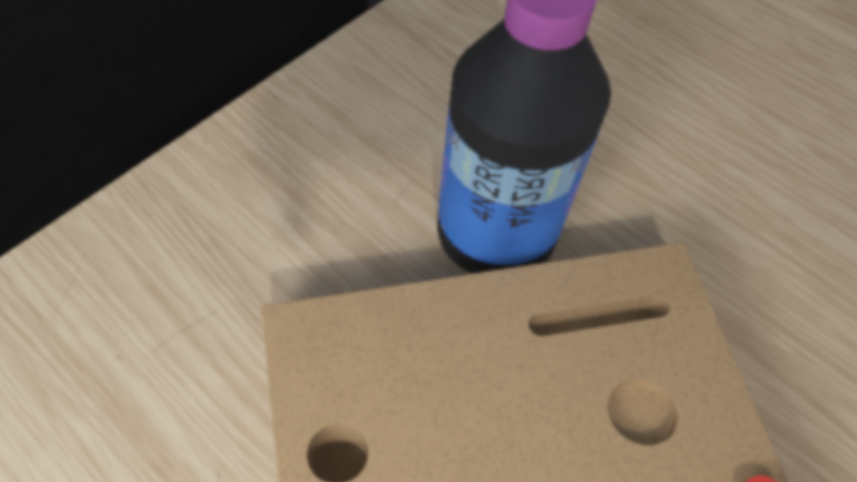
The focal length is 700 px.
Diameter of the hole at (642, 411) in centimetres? 2.8 cm
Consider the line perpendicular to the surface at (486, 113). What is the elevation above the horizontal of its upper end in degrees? 33 degrees
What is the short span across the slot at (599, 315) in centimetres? 1.1 cm
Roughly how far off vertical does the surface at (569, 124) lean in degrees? 33 degrees
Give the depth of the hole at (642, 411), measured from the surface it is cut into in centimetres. 0.7 cm
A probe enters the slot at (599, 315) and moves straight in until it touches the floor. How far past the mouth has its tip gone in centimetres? 1.2 cm
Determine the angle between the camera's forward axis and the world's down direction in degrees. 33 degrees
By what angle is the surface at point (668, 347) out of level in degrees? 0 degrees
